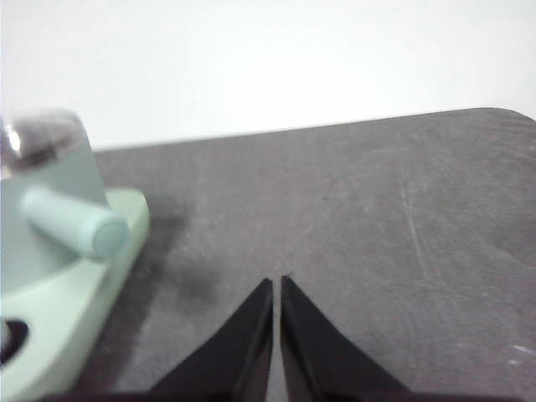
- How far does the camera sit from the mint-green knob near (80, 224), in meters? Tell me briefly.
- Relative to the camera, the mint-green knob near (80, 224) sits at a depth of 0.225m.
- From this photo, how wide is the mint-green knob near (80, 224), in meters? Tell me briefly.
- The mint-green knob near (80, 224) is roughly 0.029m across.
